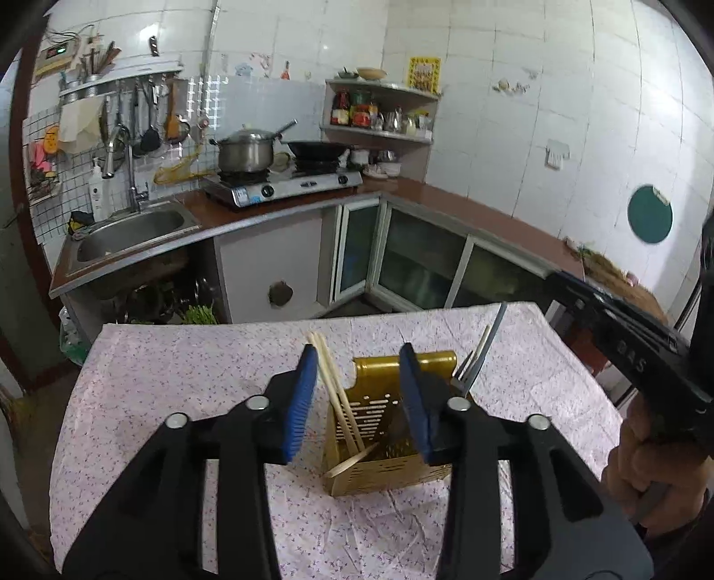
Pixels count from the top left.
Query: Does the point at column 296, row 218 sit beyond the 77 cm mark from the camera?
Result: yep
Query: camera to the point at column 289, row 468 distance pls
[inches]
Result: 11.1 in
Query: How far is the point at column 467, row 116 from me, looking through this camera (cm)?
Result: 142.5 cm
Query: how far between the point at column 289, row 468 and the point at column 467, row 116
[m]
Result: 1.912 m
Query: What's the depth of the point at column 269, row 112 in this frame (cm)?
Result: 127.1 cm
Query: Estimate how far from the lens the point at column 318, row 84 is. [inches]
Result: 54.6 in
